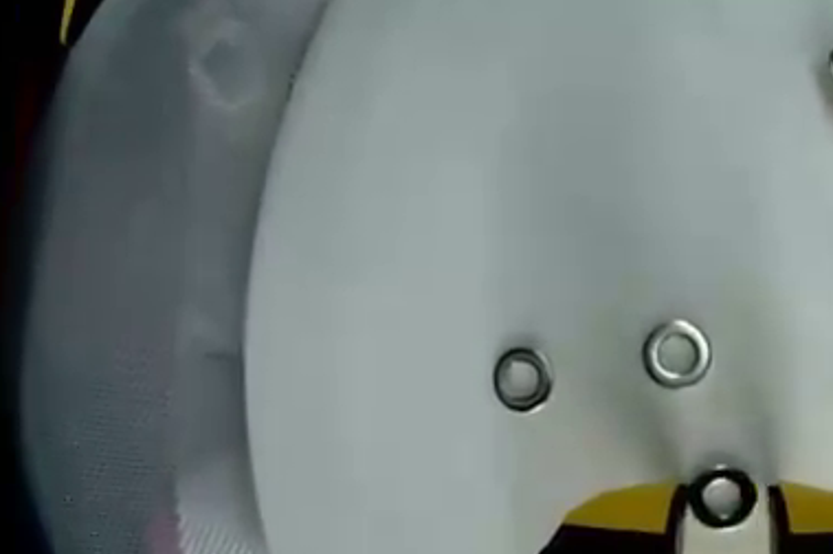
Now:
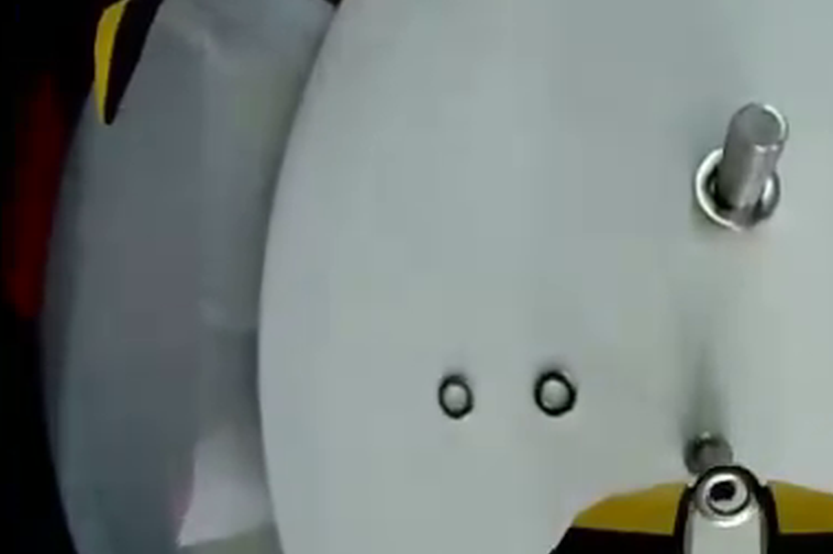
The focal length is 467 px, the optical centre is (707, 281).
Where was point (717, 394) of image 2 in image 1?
out of view
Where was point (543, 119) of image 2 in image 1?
[617, 24]
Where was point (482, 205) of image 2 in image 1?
[545, 119]
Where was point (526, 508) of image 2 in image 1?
hidden
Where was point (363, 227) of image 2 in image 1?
[380, 169]
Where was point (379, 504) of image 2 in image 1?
[408, 546]
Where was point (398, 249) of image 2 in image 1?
[429, 186]
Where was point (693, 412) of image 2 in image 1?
out of view
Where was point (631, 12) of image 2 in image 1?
out of view
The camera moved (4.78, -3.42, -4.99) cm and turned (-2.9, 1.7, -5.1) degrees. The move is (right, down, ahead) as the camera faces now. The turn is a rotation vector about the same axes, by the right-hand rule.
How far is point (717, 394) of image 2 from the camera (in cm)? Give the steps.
In image 1: out of view, so can't triangulate
Estimated depth ≈ 18.6 cm
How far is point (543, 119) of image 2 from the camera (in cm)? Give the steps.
In image 1: (617, 24)
Lens distortion: too large to triangulate
Estimated depth ≈ 20.4 cm
